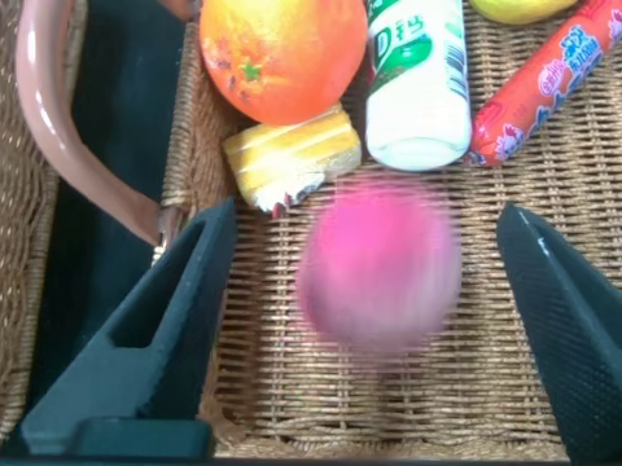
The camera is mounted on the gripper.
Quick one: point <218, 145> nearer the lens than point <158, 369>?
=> No
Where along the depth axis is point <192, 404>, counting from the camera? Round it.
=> Point <192, 404> sits about 9 centimeters away.
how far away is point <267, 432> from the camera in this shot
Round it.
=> Around 20 centimeters.
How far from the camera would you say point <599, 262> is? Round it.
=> Depth: 21 centimeters.
